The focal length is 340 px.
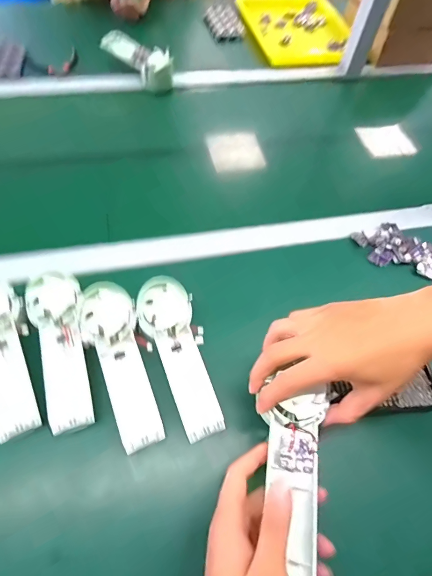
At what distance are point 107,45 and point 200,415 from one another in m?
0.743

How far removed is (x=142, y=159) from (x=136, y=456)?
0.431 meters

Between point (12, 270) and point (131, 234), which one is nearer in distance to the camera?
point (12, 270)

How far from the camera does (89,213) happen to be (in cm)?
50.2

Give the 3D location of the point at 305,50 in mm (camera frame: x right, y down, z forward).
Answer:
(223, -592, 839)

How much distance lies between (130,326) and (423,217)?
1.594ft

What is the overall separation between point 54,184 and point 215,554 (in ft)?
1.585

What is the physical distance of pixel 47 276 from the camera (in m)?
0.397

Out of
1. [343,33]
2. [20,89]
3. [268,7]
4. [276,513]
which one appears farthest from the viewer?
[268,7]

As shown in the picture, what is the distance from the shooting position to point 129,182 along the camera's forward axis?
52.8cm

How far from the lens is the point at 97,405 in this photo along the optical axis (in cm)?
35.9

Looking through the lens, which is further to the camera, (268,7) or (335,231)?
(268,7)

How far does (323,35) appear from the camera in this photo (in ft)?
2.803

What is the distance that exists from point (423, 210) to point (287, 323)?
38.5 centimetres

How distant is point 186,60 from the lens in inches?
38.71

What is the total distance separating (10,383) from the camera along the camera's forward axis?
0.364 m

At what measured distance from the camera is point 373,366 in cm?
26.8

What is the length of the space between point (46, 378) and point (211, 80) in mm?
713

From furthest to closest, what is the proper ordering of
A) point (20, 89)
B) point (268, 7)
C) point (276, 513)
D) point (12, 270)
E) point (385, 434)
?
1. point (268, 7)
2. point (20, 89)
3. point (385, 434)
4. point (12, 270)
5. point (276, 513)

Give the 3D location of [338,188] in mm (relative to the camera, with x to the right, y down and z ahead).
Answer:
(326, -265, 894)

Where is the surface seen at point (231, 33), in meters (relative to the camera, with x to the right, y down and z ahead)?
(0.036, -0.597, 0.791)

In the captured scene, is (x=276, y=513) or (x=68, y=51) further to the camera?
(x=68, y=51)

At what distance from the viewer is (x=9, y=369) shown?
14.63 inches
